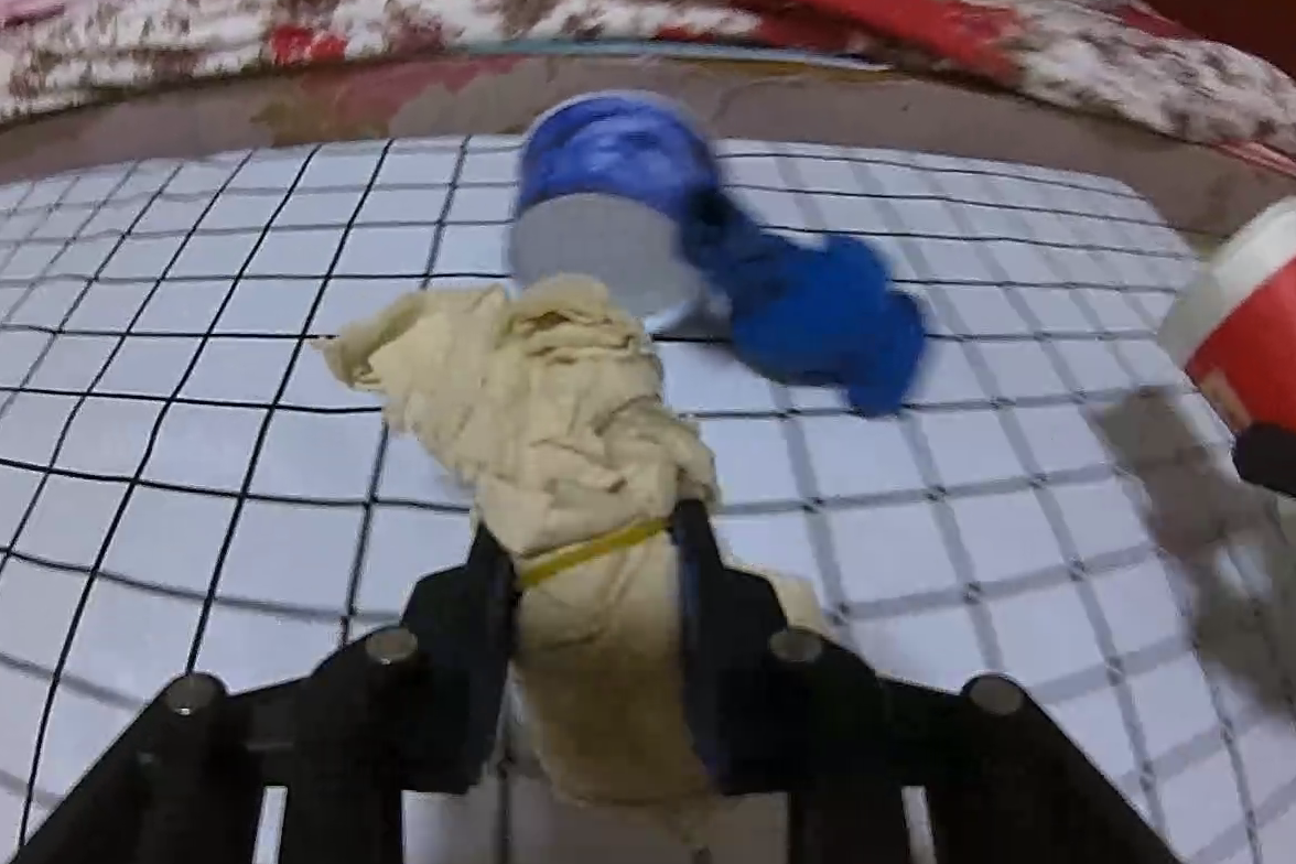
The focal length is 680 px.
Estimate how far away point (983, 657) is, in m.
0.154
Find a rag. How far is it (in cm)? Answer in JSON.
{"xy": [578, 475], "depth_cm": 11.5}
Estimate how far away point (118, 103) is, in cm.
38.2
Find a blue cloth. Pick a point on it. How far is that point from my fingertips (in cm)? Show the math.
Where the fingertips would meet: at (588, 520), depth: about 13.1 cm
Blue cloth: at (831, 320), depth: about 21.3 cm
Ahead = object depth - fingertip depth = 21.3 - 13.1 = 8.2 cm
Right of the fingertips: about 8.0 cm
Down from the fingertips: about -4.3 cm
Distance = sqrt(ahead^2 + right^2 + down^2) = sqrt(8.2^2 + 8.0^2 + (-4.3)^2) = 12.2 cm
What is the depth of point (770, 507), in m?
0.197
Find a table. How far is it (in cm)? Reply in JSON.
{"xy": [58, 421], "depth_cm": 20.6}
